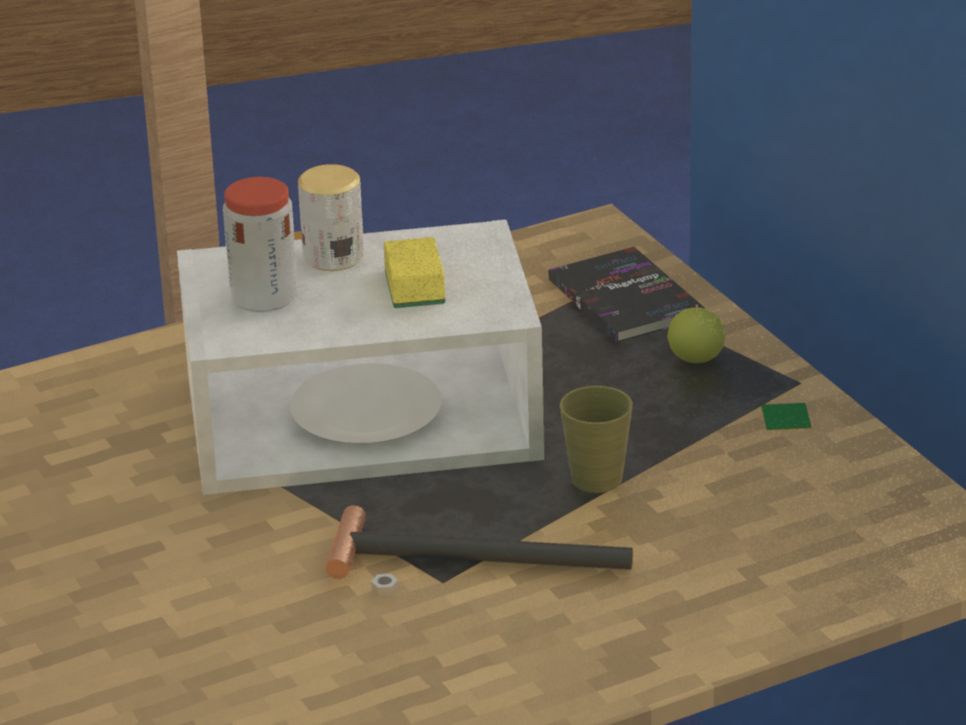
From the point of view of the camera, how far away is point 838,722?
4.211m

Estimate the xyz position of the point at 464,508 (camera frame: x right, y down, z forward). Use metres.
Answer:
(-0.021, 0.170, 3.476)

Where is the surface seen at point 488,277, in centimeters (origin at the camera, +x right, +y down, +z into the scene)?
(0.6, -10.2, 357.4)

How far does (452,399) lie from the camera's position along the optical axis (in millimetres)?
3651

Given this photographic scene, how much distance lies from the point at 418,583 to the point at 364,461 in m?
0.237

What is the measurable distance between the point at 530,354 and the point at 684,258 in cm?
244.6

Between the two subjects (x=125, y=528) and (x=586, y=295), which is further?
(x=586, y=295)

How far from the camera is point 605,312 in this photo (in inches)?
150.87

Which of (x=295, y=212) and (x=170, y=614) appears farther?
(x=295, y=212)

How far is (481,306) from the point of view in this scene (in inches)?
138.37

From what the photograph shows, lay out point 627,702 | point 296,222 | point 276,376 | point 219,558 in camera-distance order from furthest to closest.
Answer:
1. point 296,222
2. point 276,376
3. point 219,558
4. point 627,702

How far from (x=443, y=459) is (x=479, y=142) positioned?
2881mm

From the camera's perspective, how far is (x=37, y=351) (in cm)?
565.5

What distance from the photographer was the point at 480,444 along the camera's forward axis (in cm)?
356.2

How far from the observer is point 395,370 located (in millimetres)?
3688

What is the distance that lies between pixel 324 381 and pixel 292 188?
2.567 m

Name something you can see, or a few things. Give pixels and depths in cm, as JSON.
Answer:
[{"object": "book", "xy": [623, 292], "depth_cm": 387.4}, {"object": "cup", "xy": [596, 436], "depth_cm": 344.5}]

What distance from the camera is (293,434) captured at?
3.593 m
